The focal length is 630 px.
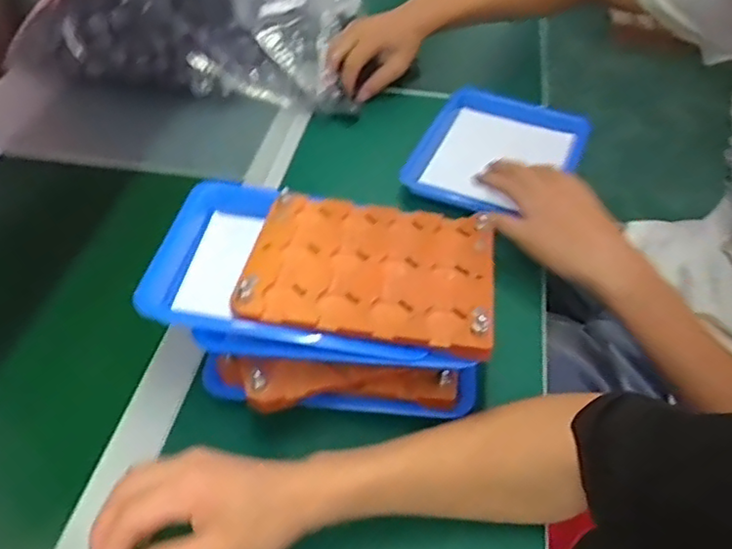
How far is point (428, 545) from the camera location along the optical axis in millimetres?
466

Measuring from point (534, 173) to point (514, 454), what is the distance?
0.28m

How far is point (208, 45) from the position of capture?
82.8cm

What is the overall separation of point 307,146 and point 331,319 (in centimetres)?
58.3

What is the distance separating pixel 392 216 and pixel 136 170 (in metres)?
0.37

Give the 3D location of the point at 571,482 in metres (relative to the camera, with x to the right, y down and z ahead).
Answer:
(0.137, 0.138, 0.418)

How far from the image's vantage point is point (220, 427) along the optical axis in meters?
0.48

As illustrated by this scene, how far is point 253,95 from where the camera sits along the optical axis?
2.725ft

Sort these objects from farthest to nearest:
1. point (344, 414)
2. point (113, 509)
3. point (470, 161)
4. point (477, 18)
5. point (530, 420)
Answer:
point (477, 18) > point (470, 161) > point (344, 414) > point (530, 420) > point (113, 509)

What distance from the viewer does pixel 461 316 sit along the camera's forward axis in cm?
46.3

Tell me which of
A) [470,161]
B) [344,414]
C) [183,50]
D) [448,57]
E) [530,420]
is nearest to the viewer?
[530,420]

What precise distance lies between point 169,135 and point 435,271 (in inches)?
17.25

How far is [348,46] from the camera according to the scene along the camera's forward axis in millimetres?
776

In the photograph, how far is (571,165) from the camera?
798 millimetres

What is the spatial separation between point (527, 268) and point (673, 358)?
15.0 centimetres

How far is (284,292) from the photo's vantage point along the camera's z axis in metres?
0.47

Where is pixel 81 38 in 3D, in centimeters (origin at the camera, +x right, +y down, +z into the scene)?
(-36.0, -29.9, 80.6)

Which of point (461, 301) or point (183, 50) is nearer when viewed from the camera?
point (461, 301)

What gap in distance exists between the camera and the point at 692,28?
752 millimetres

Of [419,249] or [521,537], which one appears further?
[419,249]

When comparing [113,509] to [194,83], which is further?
[194,83]

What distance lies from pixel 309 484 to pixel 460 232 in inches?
9.81

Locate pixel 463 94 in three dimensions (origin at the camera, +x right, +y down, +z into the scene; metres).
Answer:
(0.126, -0.232, 0.812)
